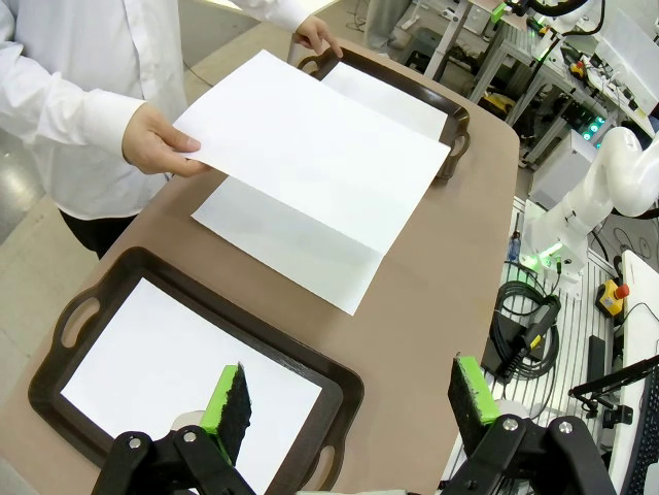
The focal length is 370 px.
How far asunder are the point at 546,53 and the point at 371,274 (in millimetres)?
1858

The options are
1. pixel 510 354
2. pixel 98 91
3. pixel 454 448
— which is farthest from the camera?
pixel 510 354

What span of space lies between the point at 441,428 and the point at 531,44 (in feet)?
7.697

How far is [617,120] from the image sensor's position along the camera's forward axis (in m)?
1.769

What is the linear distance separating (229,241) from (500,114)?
7.410 feet

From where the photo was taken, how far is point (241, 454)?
415mm

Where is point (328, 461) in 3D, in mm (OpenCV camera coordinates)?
(1, 272, 433)

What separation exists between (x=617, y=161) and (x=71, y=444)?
1050 millimetres

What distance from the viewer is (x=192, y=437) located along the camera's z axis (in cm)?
9.0

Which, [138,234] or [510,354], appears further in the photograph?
[510,354]

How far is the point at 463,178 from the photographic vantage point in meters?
0.754

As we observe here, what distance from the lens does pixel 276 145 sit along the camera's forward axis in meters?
0.439

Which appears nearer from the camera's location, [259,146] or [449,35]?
[259,146]

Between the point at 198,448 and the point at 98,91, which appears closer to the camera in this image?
the point at 198,448

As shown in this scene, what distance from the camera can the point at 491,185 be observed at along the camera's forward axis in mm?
770

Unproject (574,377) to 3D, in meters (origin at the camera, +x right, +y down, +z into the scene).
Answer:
(0.605, 0.309, 0.739)

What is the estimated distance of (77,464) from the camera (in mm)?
353

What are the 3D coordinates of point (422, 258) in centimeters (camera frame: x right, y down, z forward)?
(16.3, 1.0, 62.9)

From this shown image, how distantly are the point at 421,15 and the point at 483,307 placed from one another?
3414mm

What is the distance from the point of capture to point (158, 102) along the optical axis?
546 millimetres

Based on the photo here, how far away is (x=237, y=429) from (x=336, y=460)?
36.0cm

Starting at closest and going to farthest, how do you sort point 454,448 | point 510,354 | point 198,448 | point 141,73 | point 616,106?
point 198,448 → point 141,73 → point 454,448 → point 510,354 → point 616,106

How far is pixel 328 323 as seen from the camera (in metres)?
0.534
